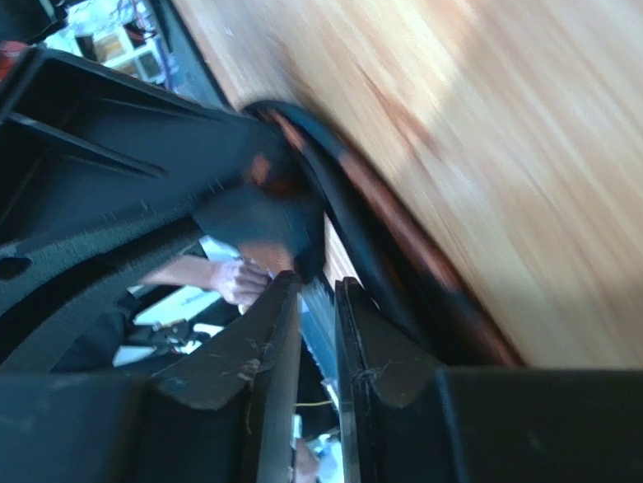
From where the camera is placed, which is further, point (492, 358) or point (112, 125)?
point (112, 125)

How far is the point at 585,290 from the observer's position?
0.209 ft

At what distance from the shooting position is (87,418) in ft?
0.109

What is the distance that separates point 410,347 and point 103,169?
0.359 feet

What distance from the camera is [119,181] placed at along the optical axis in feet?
0.499

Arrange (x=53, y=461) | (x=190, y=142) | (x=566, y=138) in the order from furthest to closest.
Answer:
(x=190, y=142), (x=566, y=138), (x=53, y=461)

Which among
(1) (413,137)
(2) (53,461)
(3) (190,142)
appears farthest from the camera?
(3) (190,142)

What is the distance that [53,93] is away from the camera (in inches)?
6.30

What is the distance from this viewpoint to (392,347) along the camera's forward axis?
0.091 meters

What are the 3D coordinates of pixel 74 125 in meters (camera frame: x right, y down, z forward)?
(-0.077, -0.036, 0.164)

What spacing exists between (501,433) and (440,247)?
0.072m

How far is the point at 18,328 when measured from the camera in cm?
15.7

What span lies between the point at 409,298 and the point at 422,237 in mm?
13

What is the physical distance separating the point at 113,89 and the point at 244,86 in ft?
0.274

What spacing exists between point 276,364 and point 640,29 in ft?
0.255

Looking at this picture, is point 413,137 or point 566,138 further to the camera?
point 413,137

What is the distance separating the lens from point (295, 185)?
14.6cm

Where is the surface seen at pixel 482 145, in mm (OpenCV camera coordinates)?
(21, -13, 69)

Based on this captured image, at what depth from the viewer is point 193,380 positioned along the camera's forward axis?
7.6 centimetres

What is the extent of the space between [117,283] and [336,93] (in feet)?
0.315

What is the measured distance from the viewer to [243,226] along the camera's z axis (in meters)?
0.154

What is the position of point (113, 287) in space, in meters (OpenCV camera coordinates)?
(-0.066, 0.014, 0.167)

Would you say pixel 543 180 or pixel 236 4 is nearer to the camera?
pixel 543 180
